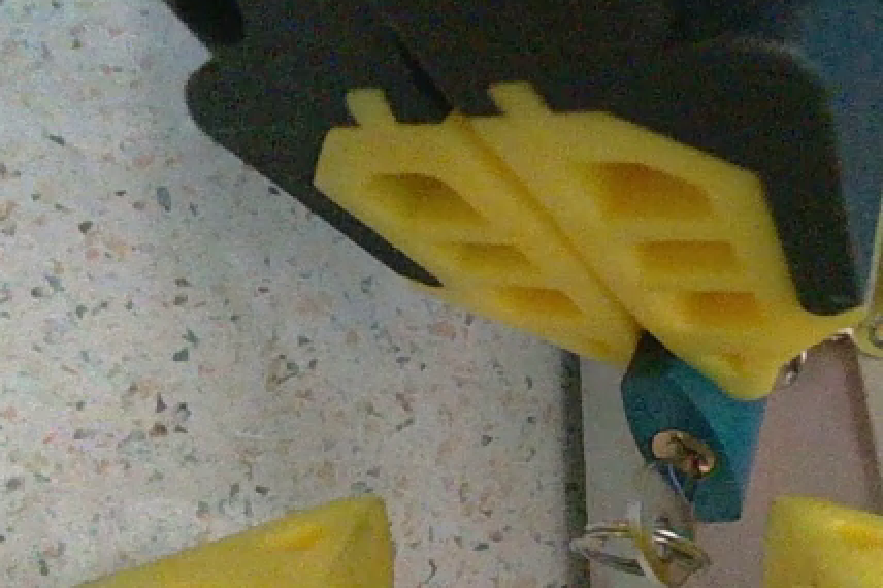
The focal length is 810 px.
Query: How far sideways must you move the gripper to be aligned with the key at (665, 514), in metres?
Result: right: 0.011 m
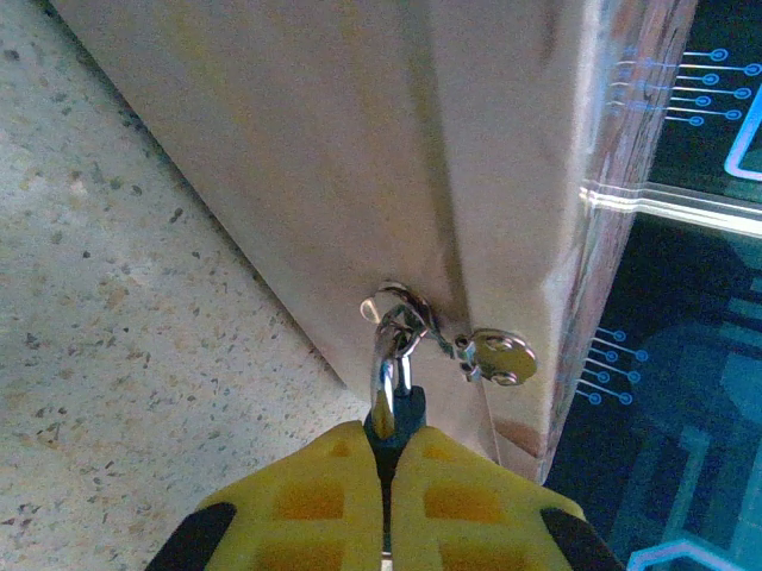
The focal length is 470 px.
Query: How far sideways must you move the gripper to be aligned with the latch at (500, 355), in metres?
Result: right: 0.021 m
